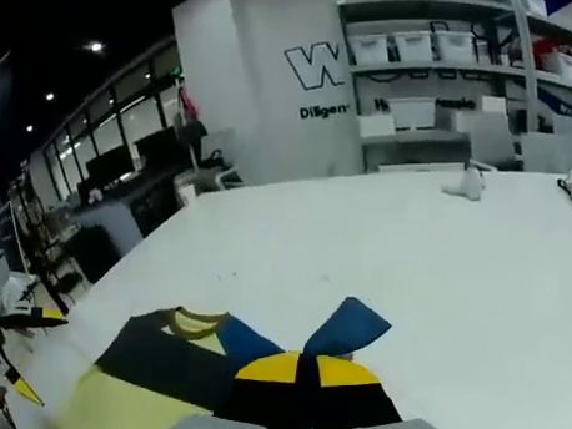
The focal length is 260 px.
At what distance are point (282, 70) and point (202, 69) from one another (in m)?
0.804

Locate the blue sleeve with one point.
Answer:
[345,327]

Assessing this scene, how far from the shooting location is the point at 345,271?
48.7 cm

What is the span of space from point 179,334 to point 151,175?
242.0 centimetres

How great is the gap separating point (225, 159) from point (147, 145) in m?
1.902

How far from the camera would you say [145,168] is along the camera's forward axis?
9.986ft

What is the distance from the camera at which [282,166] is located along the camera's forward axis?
278.3 centimetres

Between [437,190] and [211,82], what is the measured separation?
236.3 centimetres

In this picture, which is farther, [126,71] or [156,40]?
[126,71]

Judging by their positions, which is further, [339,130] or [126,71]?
[126,71]

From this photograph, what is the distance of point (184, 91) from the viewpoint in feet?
7.697

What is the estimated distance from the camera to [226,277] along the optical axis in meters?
0.556

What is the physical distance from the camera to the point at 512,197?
573mm

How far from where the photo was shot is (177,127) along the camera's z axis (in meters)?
2.481

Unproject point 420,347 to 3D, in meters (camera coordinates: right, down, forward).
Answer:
(0.181, 0.179, 0.293)

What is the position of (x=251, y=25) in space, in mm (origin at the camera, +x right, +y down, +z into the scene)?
(-383, -1947, 2193)

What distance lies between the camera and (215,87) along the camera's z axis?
7.701 ft

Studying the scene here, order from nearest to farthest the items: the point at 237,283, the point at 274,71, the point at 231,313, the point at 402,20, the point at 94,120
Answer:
the point at 231,313 → the point at 237,283 → the point at 402,20 → the point at 274,71 → the point at 94,120
